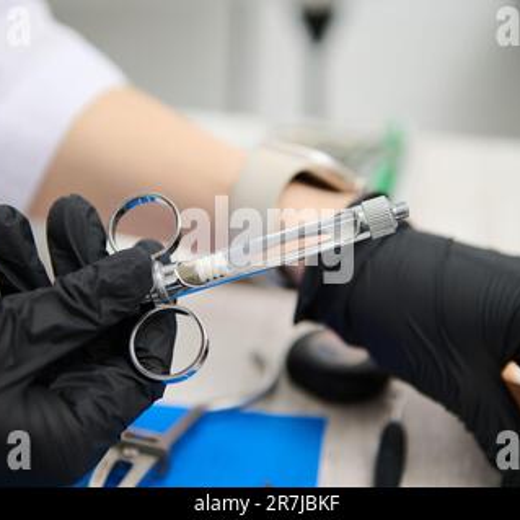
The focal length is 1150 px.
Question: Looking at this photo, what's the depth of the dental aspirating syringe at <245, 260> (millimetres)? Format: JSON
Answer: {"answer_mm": 405}

